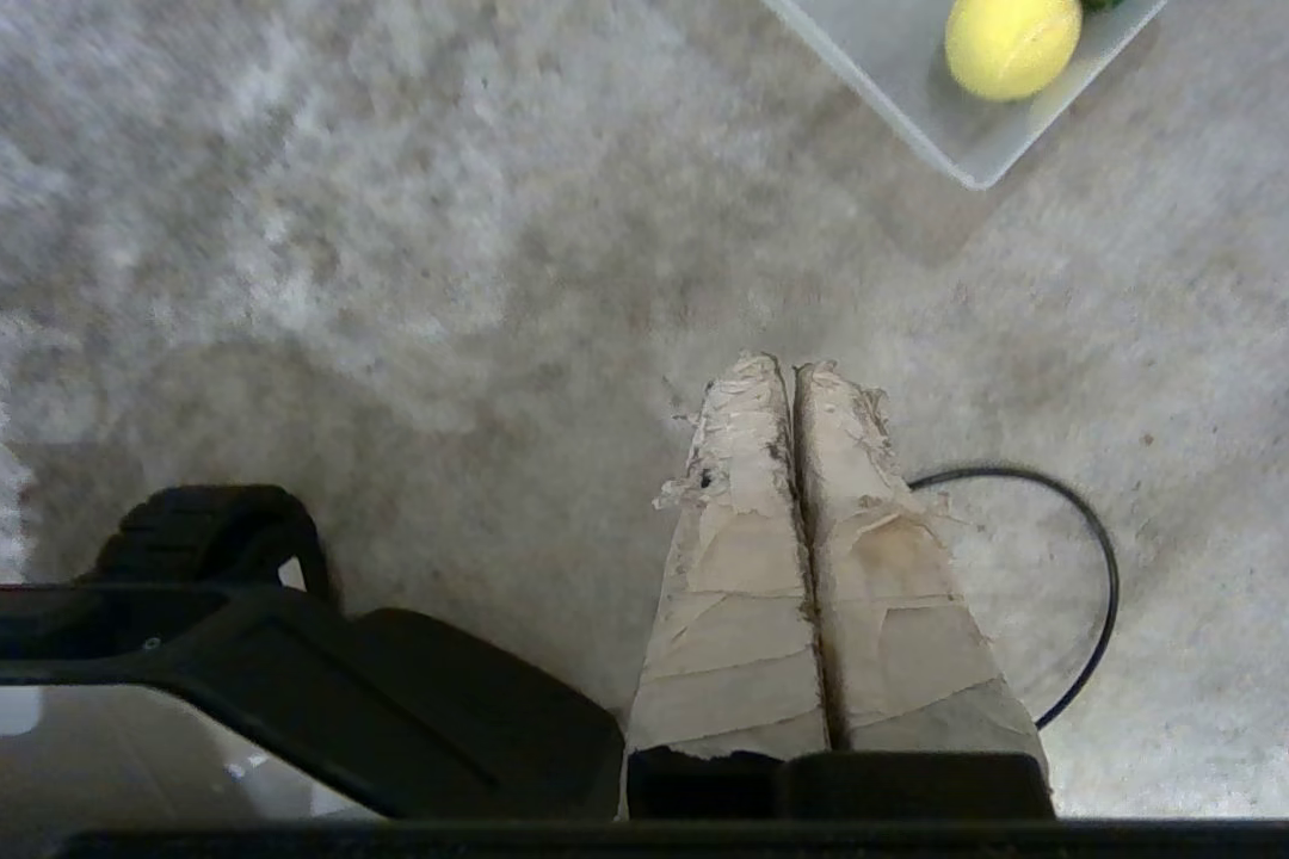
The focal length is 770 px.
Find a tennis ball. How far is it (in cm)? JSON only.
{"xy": [1011, 45], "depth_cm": 38.0}
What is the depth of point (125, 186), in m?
0.472
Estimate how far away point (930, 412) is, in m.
0.484
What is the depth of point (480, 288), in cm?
47.8
